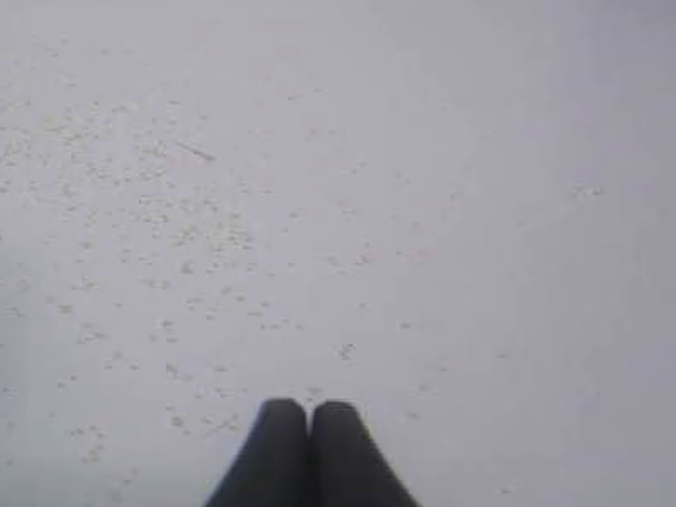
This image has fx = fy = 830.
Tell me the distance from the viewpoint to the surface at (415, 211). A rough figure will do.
It's about 45 centimeters away.
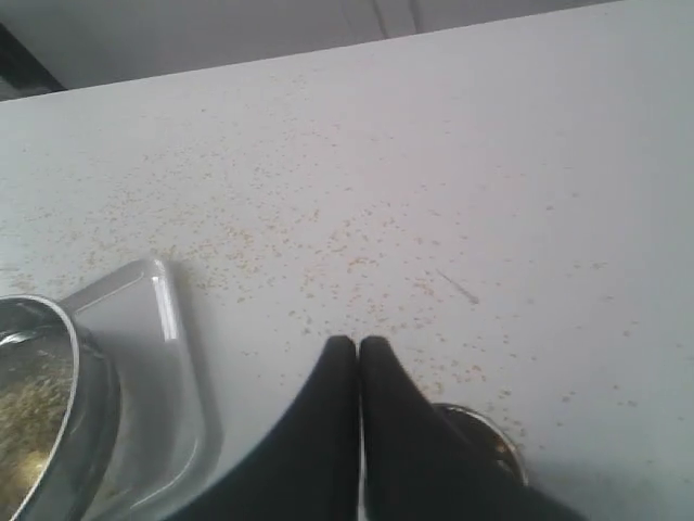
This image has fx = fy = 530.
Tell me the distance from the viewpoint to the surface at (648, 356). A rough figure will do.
It's about 30 centimeters away.
